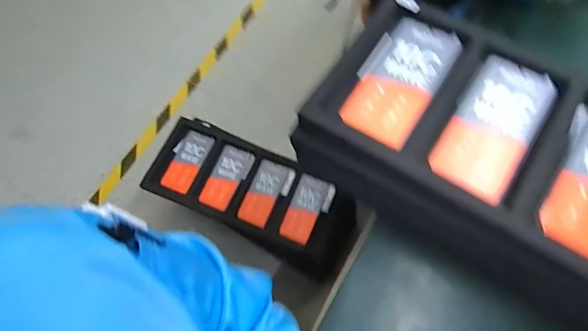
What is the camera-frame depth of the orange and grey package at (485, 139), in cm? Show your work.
Opposite edges: (526, 67), (459, 187)
Real size across the view ≈ 15.1 cm
Size in the image = √((526 - 459)² + (187 - 67)²) = 137 px
Focal length ≈ 390 px
Distance from the camera = focal length × real size / size in the image = 390 × 15.1 / 137 = 43.0 cm
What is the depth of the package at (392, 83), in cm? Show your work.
Opposite edges: (435, 27), (367, 135)
Real size across the view ≈ 15.1 cm
Size in the image = √((435 - 367)² + (135 - 27)²) = 128 px
Distance from the camera = focal length × real size / size in the image = 390 × 15.1 / 128 = 46.0 cm
